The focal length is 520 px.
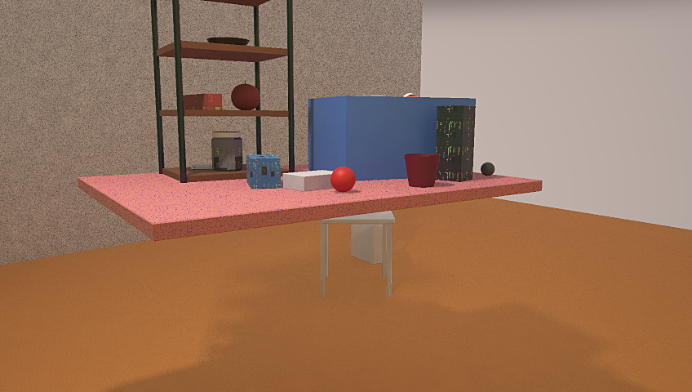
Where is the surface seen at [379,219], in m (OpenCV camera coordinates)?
(0.191, 0.131, 2.942)

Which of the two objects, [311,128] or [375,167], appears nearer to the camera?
[375,167]

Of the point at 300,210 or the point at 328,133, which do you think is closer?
the point at 300,210

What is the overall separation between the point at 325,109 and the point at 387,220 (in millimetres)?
1547

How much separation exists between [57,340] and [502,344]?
205.3cm

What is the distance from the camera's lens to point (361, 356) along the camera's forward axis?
7.448ft

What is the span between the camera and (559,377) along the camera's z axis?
6.867 ft

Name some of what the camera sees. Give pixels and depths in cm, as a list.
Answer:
- box [203, 101]: 138.1 cm
- jar [227, 151]: 141.8 cm

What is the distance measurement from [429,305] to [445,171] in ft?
5.459

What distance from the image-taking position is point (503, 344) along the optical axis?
7.869 feet

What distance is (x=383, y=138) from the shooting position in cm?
138.4

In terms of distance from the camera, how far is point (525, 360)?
223.9cm

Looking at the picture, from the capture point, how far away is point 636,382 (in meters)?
2.057

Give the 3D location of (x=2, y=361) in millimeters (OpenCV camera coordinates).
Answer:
(-1458, 700, 2211)

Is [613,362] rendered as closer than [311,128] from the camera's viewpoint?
No

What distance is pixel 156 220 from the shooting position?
851 mm

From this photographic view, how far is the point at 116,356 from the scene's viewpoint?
2260mm

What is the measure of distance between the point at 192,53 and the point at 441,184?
747 mm
